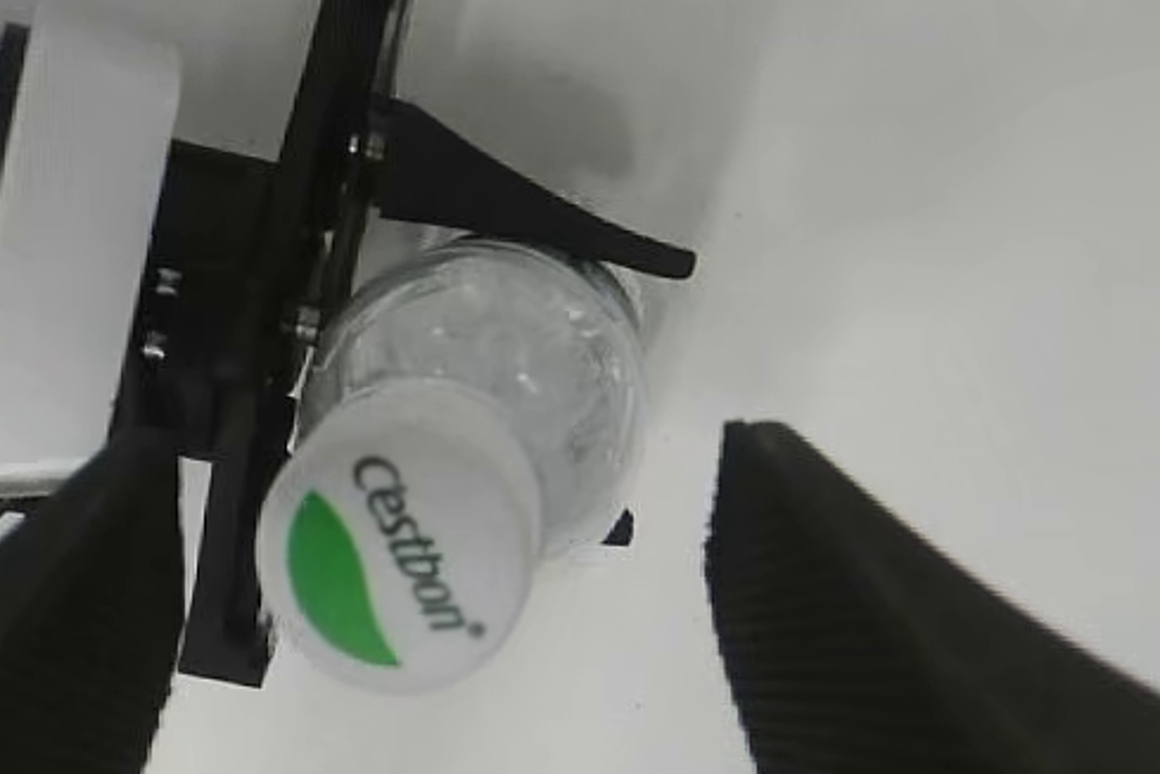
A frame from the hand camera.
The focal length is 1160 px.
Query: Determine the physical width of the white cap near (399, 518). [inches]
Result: 1.2
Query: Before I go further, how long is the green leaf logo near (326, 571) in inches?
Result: 0.7
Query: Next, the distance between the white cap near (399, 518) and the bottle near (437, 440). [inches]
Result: 0.4
